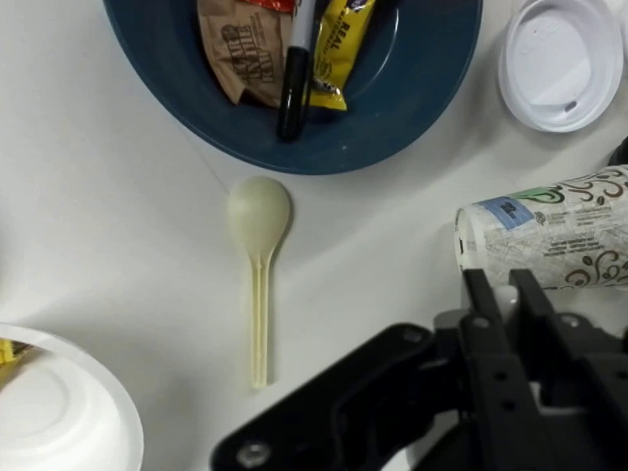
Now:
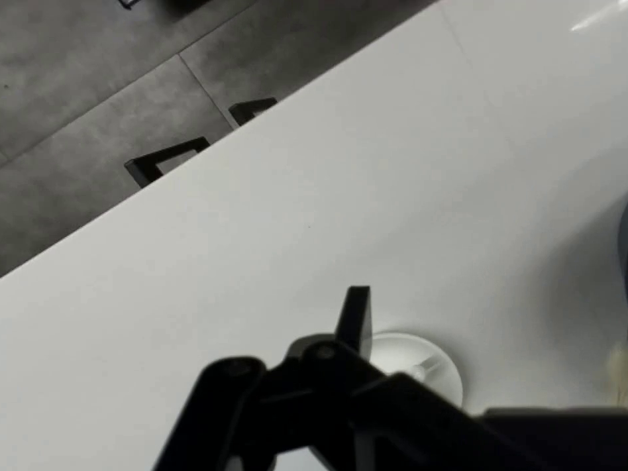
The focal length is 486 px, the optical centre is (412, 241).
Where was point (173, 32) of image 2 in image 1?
out of view
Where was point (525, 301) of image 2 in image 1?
[61, 108]
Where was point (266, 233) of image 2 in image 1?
out of view
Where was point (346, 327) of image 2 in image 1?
on the gripper
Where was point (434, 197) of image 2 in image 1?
out of view
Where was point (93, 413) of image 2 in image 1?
out of view
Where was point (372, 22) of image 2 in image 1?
out of view
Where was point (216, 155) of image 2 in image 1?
out of view
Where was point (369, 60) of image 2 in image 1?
out of view
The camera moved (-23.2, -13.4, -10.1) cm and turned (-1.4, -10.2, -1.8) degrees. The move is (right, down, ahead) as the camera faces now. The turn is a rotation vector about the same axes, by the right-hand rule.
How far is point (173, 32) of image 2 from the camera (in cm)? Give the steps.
Same point in image 1: out of view, so can't triangulate
Depth by eye ≈ 109.2 cm
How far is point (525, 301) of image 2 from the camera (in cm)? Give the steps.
Same point in image 1: (61, 108)
Lens distortion: small
Corrected for the turn = (61, 108) rotated by (1.4, 10.2, 1.8) degrees = (181, 101)
Parallax in x = 181 − 525 = -344 px
Pixels from centre = 181 − 412 = -231 px
Depth = (focal length × move right − pixels from centre × move ahead) / parallax = (486 × (-23.2) − (-231) × (-10.1)) / (-344) = (-11275.2 − 2333.1) / (-344) = -13608.3 / (-344) = 39.6 cm
